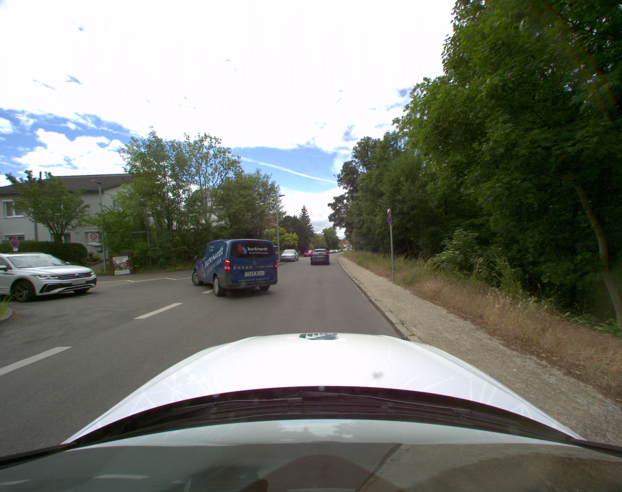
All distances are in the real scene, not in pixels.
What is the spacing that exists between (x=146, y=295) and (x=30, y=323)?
3.34 m

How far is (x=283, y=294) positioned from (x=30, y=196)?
67.6 ft

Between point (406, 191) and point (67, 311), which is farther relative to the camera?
point (406, 191)

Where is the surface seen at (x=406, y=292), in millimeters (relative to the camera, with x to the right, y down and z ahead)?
(2763, 1412, 7025)

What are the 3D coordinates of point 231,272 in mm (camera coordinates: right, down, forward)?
(-2470, 820, 6892)

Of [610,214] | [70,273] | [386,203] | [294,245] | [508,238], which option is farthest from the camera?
[294,245]

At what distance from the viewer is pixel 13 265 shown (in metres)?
7.92

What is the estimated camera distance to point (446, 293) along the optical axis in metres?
5.81

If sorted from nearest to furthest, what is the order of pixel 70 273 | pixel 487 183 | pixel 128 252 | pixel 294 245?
pixel 487 183 < pixel 70 273 < pixel 128 252 < pixel 294 245

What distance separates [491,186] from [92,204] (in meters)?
26.6

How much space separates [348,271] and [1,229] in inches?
1126

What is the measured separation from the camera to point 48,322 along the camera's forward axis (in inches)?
205

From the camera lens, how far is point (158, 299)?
7.50 m

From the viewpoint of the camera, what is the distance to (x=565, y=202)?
6.04 meters

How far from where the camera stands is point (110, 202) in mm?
20021

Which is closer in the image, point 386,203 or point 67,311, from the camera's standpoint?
point 67,311

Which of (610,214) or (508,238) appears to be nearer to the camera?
(610,214)

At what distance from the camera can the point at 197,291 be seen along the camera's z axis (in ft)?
28.8

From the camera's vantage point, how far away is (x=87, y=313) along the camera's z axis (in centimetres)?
590

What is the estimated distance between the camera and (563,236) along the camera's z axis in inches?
289

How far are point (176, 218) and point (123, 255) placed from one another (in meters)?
4.17

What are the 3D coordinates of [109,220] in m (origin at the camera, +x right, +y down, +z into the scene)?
(-14.48, -1.69, 16.37)

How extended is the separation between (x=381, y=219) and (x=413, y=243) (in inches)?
185
